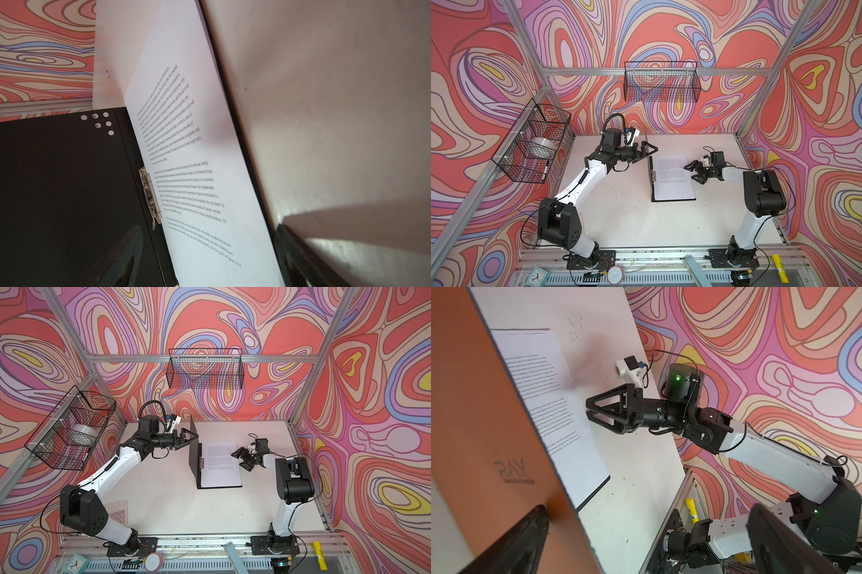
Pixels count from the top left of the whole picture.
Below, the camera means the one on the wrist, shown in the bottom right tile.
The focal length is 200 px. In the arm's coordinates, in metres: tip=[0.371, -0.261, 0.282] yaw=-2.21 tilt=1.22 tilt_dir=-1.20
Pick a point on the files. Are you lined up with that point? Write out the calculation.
Files: pixel (557, 401)
Where the gripper would land, going straight down: (450, 516)
Offset right in the picture ≈ 0.099 m
Offset up in the picture ≈ 0.177 m
Picture right, in the arm's axes = (cos(yaw), sin(yaw)) = (cos(-2.21), sin(-2.21)) = (-0.597, -0.803)
Picture up, in the arm's axes = (-sin(yaw), cos(yaw)) = (0.803, -0.597)
Move = offset right * picture right + offset up * picture up = 0.099 * (-0.597, -0.803) + 0.177 * (0.803, -0.597) = (0.083, -0.185) m
Target = tip + move = (0.371, -0.261) + (0.083, -0.185) = (0.454, -0.446) m
Length of the move = sqrt(0.083^2 + (-0.185)^2) = 0.203 m
Lined up (within 0.02 m)? 0.203 >= 0.02, so no
